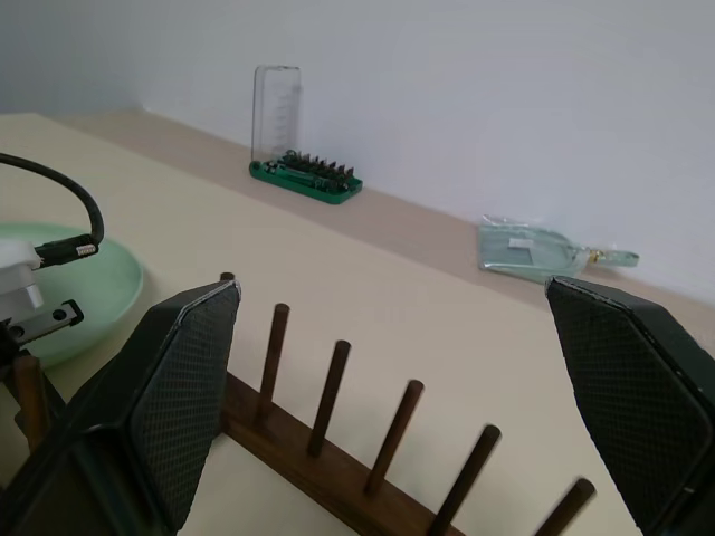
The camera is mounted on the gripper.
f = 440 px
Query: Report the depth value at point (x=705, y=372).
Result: 6.2 cm from the camera.
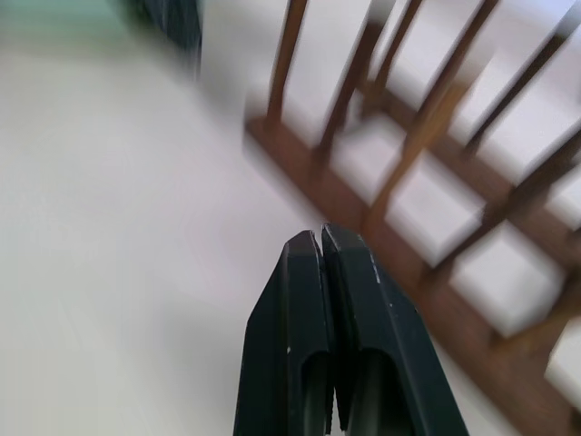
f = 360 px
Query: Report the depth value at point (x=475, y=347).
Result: 14.2 cm from the camera.
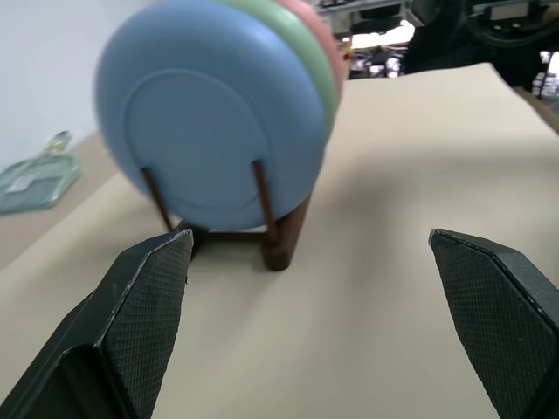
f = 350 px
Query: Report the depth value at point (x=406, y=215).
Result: 31.2 cm from the camera.
